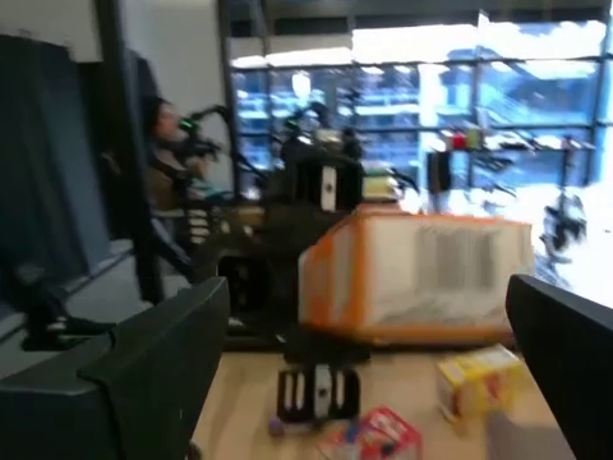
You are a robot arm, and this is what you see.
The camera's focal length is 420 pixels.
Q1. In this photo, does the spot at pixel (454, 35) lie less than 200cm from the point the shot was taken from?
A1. no

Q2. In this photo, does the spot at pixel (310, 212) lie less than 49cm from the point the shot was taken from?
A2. yes

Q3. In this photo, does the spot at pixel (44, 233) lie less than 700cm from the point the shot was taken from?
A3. yes

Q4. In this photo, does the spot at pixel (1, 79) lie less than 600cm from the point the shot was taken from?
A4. yes

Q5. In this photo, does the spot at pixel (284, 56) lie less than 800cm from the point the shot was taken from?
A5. yes

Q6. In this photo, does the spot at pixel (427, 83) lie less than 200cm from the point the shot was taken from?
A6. no

